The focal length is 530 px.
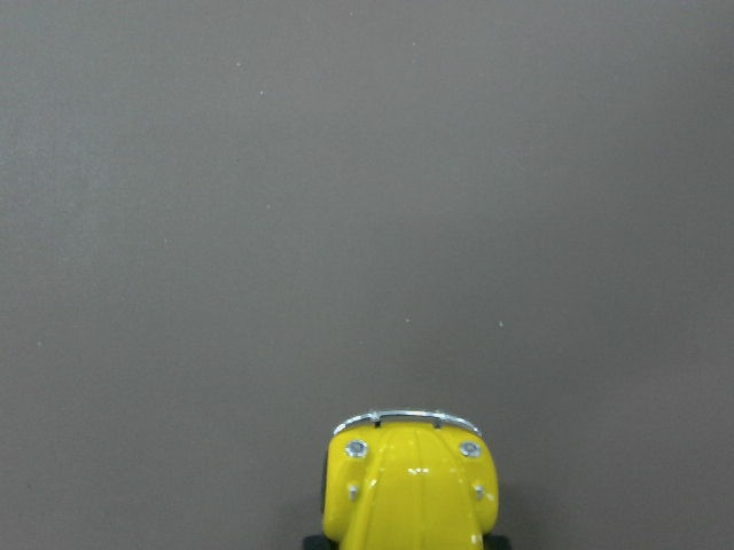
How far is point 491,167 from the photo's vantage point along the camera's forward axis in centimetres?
23.4

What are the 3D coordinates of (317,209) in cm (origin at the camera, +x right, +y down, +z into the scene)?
(-2.1, -2.9, 22.4)

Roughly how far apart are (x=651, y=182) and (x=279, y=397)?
186mm

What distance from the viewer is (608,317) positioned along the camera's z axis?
219 mm

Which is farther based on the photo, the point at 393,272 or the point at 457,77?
the point at 457,77

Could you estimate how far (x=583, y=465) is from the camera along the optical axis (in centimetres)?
20.4

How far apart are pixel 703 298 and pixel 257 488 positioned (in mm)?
197

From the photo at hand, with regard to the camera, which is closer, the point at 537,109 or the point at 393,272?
the point at 393,272

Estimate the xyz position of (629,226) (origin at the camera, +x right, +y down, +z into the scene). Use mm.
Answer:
(114, -22, 231)

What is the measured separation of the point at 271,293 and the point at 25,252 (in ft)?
0.325

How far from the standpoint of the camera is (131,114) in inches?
9.05

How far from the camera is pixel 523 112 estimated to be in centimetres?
24.2

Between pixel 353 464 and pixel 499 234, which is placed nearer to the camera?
pixel 353 464

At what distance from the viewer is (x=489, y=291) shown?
0.720ft

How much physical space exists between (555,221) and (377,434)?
13.2 centimetres

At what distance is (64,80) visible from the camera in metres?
0.232

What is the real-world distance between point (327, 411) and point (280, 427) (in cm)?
1.9

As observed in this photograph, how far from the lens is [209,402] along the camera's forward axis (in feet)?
0.661

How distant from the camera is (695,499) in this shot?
203 millimetres

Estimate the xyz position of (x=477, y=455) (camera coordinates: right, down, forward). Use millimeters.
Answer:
(30, 49, 145)

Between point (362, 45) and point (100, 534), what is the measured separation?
0.744 feet

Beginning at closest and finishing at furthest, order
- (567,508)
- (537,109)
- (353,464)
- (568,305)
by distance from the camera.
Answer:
(353,464)
(567,508)
(568,305)
(537,109)

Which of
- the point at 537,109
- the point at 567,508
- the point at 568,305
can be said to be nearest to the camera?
the point at 567,508
